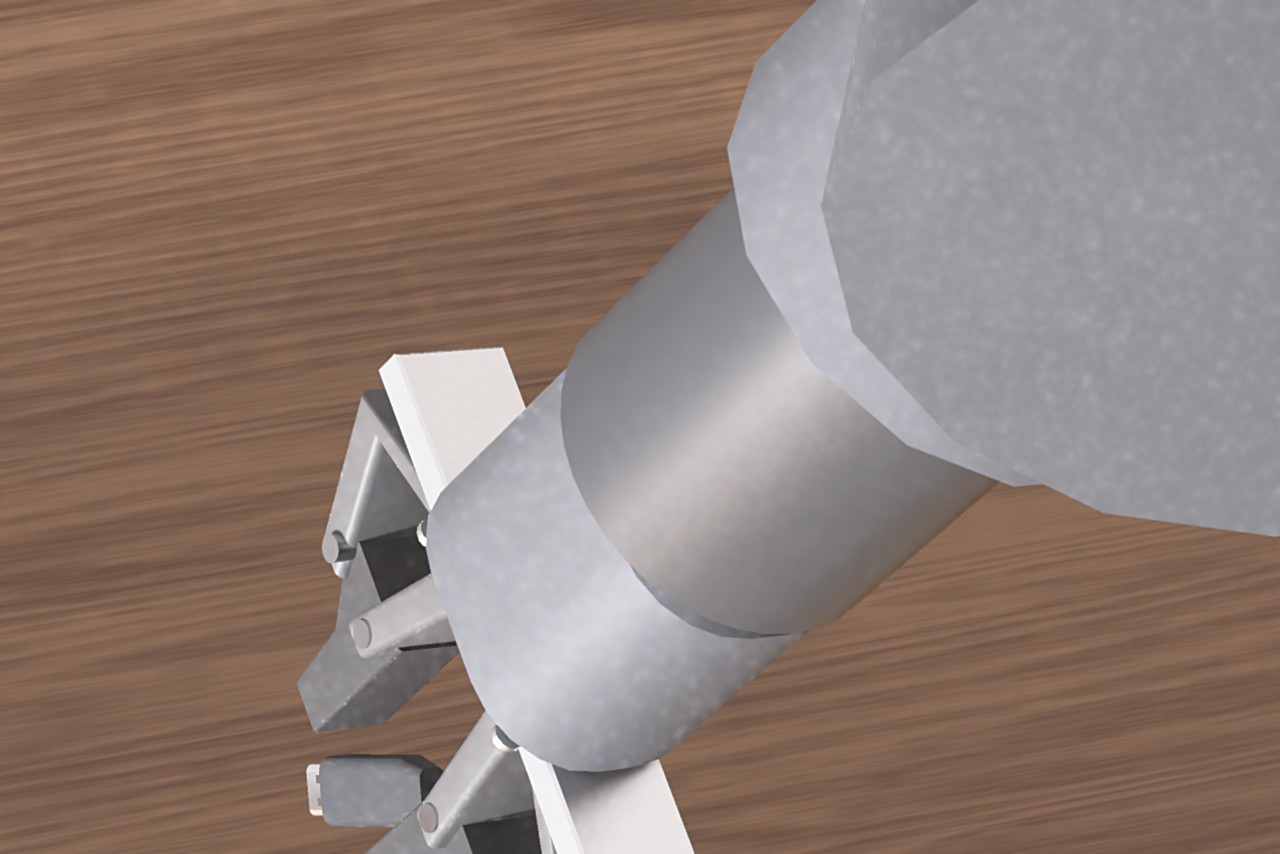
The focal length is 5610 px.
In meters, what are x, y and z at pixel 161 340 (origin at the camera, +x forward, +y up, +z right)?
(2.366, 0.036, -0.202)

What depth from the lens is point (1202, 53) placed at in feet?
2.153

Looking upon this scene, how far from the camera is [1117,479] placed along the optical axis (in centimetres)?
71.1

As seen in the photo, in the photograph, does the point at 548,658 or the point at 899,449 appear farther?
the point at 548,658

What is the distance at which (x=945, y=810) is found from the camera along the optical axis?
219.4cm

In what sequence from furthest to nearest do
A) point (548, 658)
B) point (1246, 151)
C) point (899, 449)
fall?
point (548, 658) > point (899, 449) > point (1246, 151)

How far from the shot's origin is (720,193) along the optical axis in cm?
242.9

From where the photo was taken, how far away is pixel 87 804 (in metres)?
2.194

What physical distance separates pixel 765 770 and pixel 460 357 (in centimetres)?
135.3

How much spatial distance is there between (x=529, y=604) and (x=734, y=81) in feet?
5.477

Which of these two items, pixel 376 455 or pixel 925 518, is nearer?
pixel 925 518

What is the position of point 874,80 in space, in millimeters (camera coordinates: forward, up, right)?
(669, 41, 28)

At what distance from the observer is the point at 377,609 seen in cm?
86.7

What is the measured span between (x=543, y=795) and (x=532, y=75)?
5.438ft

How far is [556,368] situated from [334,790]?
1.468m

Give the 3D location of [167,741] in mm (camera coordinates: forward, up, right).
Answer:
(2216, -124, -187)

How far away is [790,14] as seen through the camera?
2.507 metres

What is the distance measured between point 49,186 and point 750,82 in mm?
1693

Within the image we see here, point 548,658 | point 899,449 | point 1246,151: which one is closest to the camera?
point 1246,151

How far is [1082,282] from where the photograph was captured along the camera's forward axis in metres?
0.687

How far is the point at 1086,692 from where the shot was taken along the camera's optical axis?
2236mm

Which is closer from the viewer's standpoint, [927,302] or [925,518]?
[927,302]

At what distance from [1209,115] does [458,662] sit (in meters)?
1.593
